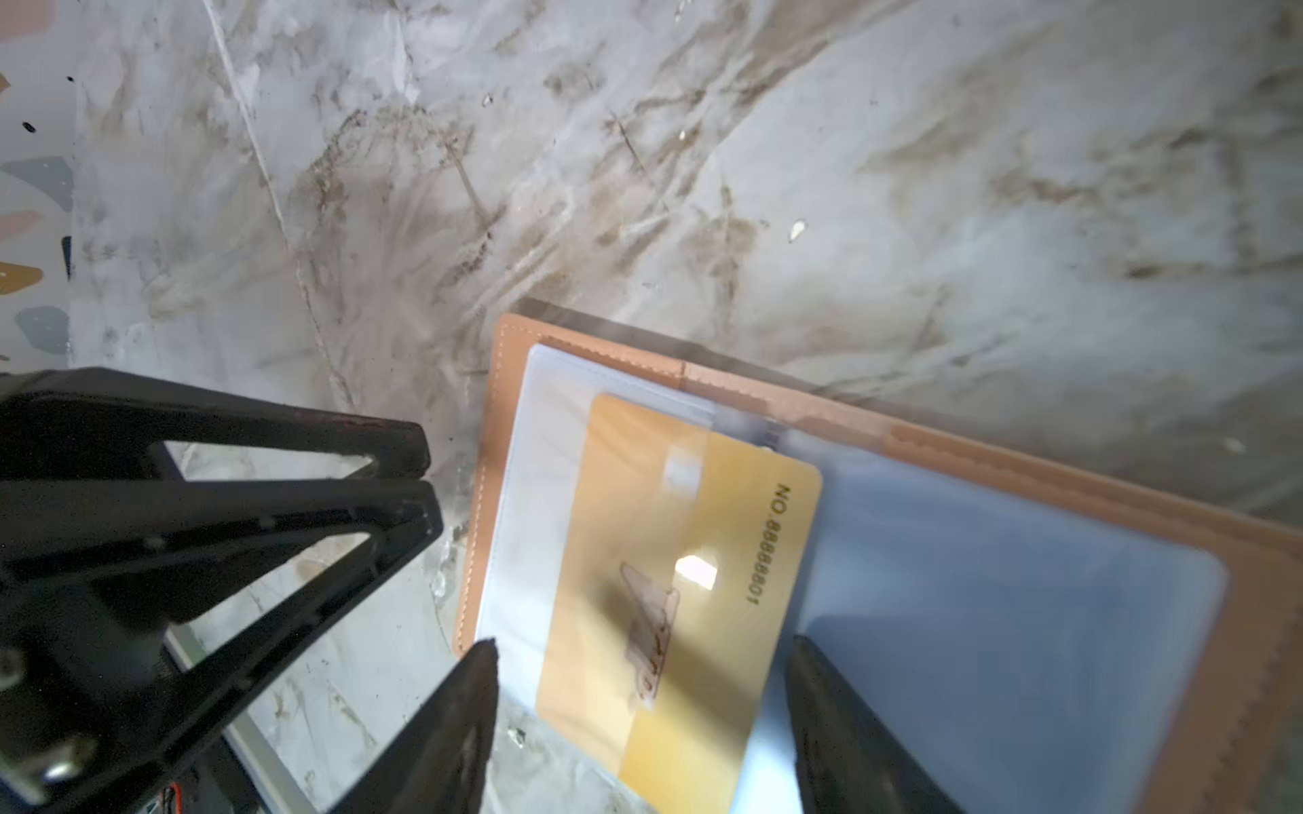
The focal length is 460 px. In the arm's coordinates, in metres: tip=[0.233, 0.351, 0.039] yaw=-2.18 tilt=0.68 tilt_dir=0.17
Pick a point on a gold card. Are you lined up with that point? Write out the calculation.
Gold card: at (677, 536)
Going straight down, the gripper lands at: (666, 643)
Offset right in the image ≈ 0.003 m
Offset up in the image ≈ 0.023 m
Image right, in the arm's axes = (cos(yaw), sin(yaw)) = (cos(-2.18), sin(-2.18)) = (-0.572, -0.820)
Image up, in the arm's axes = (-sin(yaw), cos(yaw)) = (0.820, -0.572)
Move = offset right × image right + offset up × image up = 0.003 × (-0.572, -0.820) + 0.023 × (0.820, -0.572) = (0.017, -0.016) m
New position = tip + move = (0.233, 0.351) + (0.017, -0.016) = (0.250, 0.335) m
Distance to move = √(0.017² + (-0.016)²) = 0.023 m
Lined up (within 0.02 m)? 0.023 ≥ 0.02, so no
